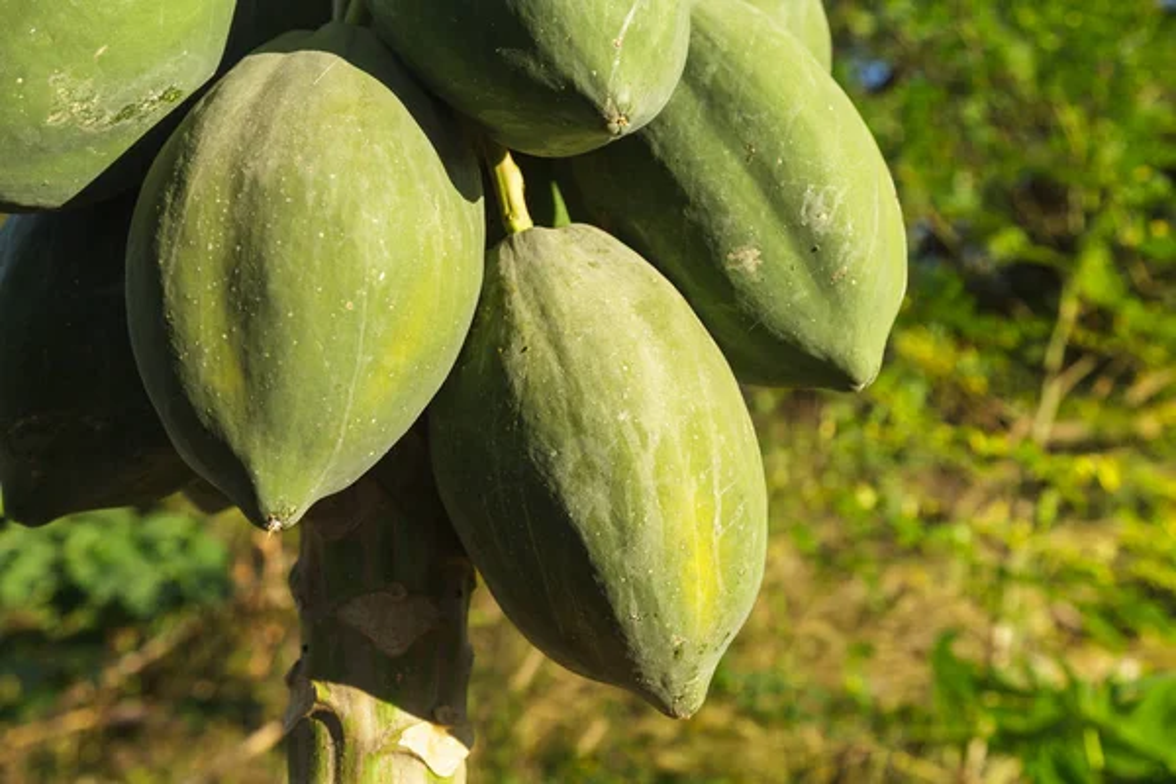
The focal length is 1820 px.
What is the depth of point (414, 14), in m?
0.720
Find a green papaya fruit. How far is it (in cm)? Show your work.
Pixel: (304, 267)
Edges: (253, 518), (355, 28)
Size in the image = √((355 − 253)² + (518 − 28)²) = 501 px
Actual size ≈ 18.9 cm
Distance from the camera = focal length × actual size ÷ size in the image = 1820 × 18.9 ÷ 501 = 68.7 cm
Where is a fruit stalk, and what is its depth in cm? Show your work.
Pixel: (508, 187)
Edges: (487, 138), (522, 230)
Size in the image = √((522 − 487)² + (230 − 138)²) = 98 px
Actual size ≈ 4.2 cm
Distance from the camera = focal length × actual size ÷ size in the image = 1820 × 4.2 ÷ 98 = 78.0 cm
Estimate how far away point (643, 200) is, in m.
0.780
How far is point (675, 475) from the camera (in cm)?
72.2
